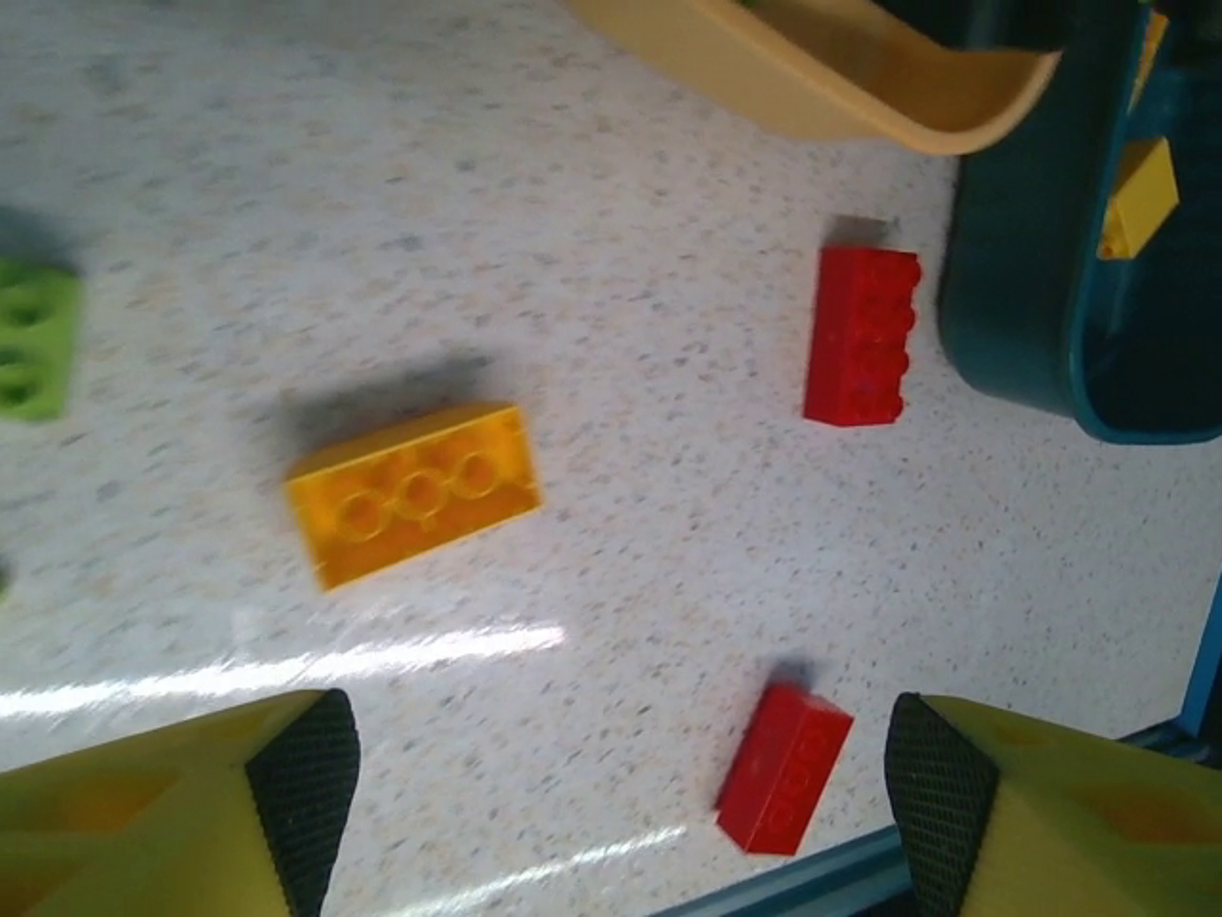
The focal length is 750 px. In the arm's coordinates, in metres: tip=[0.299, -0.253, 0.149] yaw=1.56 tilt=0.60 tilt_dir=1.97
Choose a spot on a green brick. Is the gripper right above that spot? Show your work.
Green brick: at (41, 297)
Going straight down, the gripper lands at: (381, 496)
Error right in the picture ≈ -0.065 m
Error up in the picture ≈ 0.051 m
Picture right, in the arm's axes = (cos(yaw), sin(yaw)) = (cos(1.56), sin(1.56)) = (0.011, 1.000)
Picture up, in the arm's axes = (-sin(yaw), cos(yaw)) = (-1.000, 0.011)
Move = error right × picture right + error up × picture up = -0.065 × (0.011, 1.000) + 0.051 × (-1.000, 0.011) = (-0.052, -0.064) m
Target = tip + move = (0.299, -0.253) + (-0.052, -0.064) = (0.247, -0.317) m
Distance to move = √((-0.052)² + (-0.064)²) = 0.082 m
Lined up (within 0.02 m)? 0.082 ≥ 0.02, so no
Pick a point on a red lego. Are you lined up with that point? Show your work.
Red lego: at (863, 304)
Going straight down, the gripper lands at: (381, 496)
Error right in the picture ≈ 0.171 m
Error up in the picture ≈ 0.044 m
Picture right, in the arm's axes = (cos(yaw), sin(yaw)) = (cos(1.56), sin(1.56)) = (0.011, 1.000)
Picture up, in the arm's axes = (-sin(yaw), cos(yaw)) = (-1.000, 0.011)
Move = error right × picture right + error up × picture up = 0.171 × (0.011, 1.000) + 0.044 × (-1.000, 0.011) = (-0.042, 0.171) m
Target = tip + move = (0.299, -0.253) + (-0.042, 0.171) = (0.257, -0.082) m
Distance to move = √((-0.042)² + 0.171²) = 0.176 m
Lined up (within 0.02 m)? 0.176 ≥ 0.02, so no
